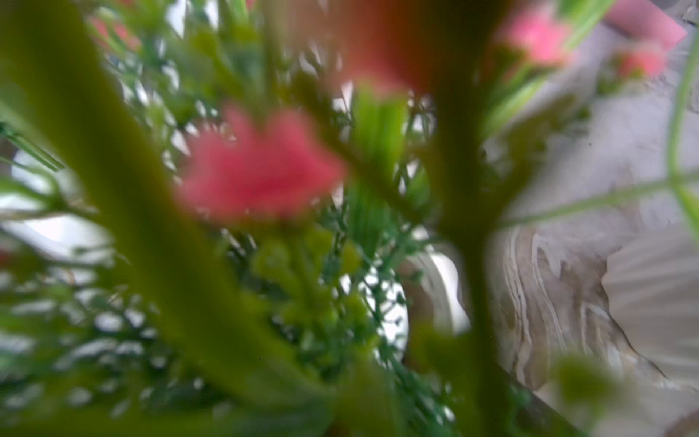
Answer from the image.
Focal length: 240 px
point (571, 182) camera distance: 20 centimeters
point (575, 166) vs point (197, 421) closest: point (197, 421)
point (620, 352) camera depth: 15 centimeters
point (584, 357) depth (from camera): 14 centimeters
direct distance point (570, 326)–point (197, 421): 20 centimeters
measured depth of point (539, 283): 16 centimeters
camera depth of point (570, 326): 15 centimeters
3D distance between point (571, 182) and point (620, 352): 12 centimeters
